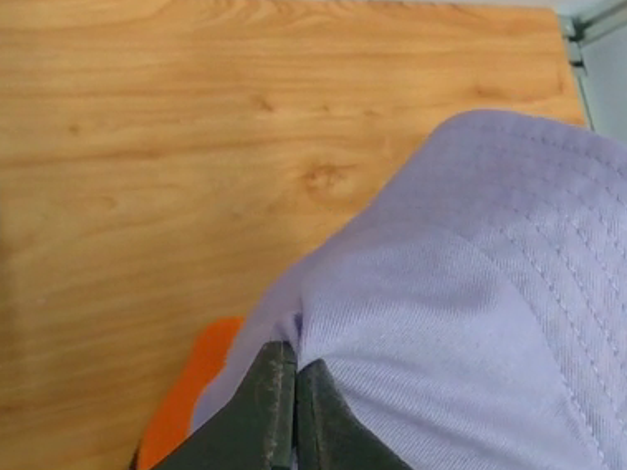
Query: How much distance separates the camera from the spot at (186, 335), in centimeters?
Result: 47.4 cm
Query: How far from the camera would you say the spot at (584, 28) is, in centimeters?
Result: 84.0 cm
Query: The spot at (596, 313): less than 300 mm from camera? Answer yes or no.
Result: yes
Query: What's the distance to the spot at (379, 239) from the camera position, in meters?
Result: 0.166 m
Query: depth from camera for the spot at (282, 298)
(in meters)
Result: 0.152 m
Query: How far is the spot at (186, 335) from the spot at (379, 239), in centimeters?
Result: 33.1 cm
